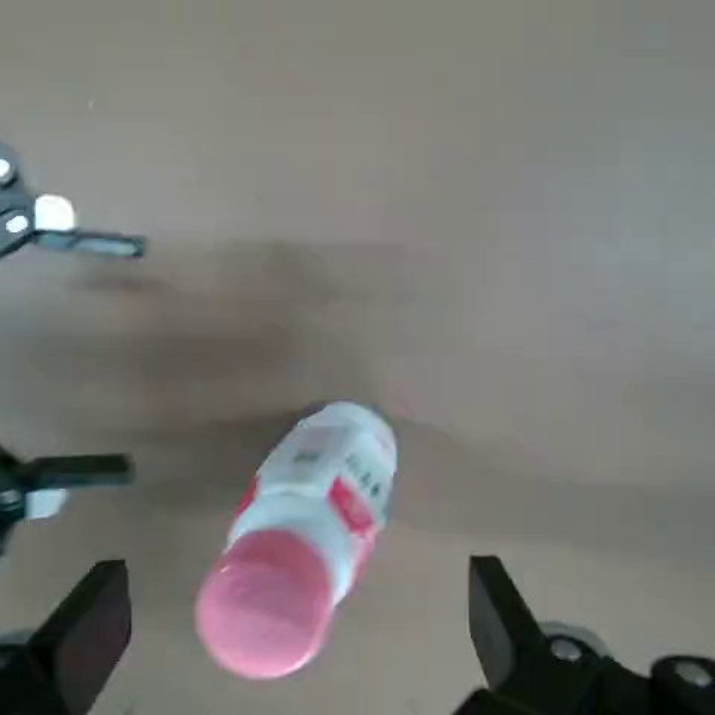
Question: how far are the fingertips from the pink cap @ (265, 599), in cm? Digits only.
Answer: 2.3

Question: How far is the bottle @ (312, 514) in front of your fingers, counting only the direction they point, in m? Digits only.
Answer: 0.042

